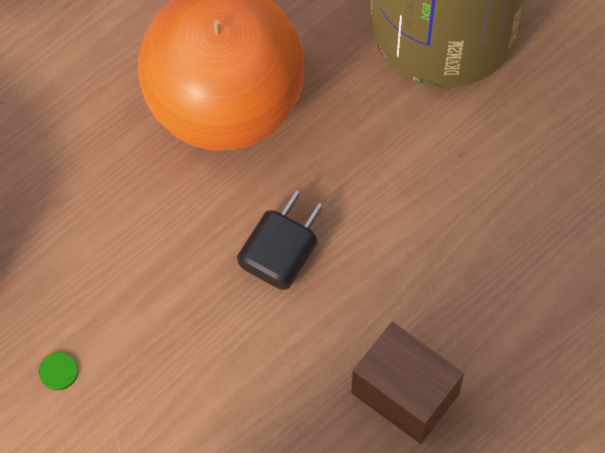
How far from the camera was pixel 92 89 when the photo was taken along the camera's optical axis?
3.163ft

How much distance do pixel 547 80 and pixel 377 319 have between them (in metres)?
0.15

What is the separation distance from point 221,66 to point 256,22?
2.8cm

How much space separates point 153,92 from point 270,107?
55 millimetres

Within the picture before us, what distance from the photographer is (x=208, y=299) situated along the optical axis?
0.92m

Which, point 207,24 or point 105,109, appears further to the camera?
point 105,109

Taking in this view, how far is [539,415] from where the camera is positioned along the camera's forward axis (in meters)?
0.90

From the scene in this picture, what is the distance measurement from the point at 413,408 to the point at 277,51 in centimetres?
17.7

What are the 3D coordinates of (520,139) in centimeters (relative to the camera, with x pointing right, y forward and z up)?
(10.7, 95.2, 4.3)

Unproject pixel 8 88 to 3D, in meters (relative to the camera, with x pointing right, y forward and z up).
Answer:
(-0.146, 0.965, 0.069)

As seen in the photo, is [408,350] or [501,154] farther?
[501,154]

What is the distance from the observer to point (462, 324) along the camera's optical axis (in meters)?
0.92

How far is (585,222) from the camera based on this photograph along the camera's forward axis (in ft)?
3.07

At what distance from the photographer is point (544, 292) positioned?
0.92 meters

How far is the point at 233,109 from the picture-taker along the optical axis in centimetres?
89.5

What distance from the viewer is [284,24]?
91.0 centimetres
